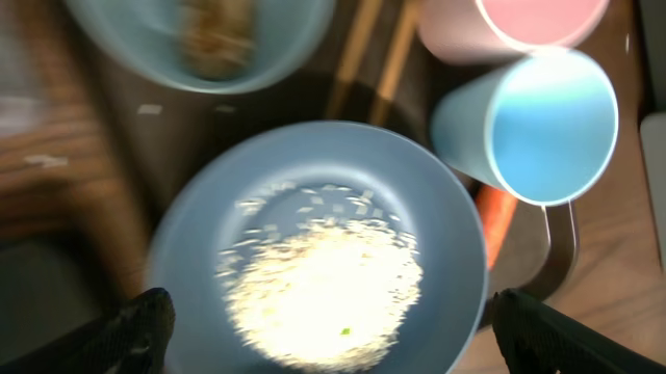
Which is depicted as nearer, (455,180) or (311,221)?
(455,180)

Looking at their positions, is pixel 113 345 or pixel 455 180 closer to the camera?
pixel 113 345

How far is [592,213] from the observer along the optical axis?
0.29 meters

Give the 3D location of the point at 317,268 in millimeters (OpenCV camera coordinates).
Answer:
(-12, 57, 241)

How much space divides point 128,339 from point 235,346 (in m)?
0.18

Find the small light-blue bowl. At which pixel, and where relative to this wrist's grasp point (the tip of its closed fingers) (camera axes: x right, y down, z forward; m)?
(265, 36), offset (-0.040, -0.123, 0.103)

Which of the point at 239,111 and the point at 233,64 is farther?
the point at 239,111

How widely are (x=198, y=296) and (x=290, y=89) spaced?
0.15 m

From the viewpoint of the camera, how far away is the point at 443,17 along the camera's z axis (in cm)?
18.9

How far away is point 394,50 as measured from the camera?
229 mm

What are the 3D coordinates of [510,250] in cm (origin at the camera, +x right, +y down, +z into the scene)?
(14.3, 5.2, 27.5)

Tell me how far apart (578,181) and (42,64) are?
0.31m

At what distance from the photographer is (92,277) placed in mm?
206

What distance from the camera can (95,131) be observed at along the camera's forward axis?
0.21 m

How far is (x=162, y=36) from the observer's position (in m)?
0.19

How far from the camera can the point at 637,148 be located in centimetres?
28.6

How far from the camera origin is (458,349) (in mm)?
228

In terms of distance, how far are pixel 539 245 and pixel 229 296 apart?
250 mm
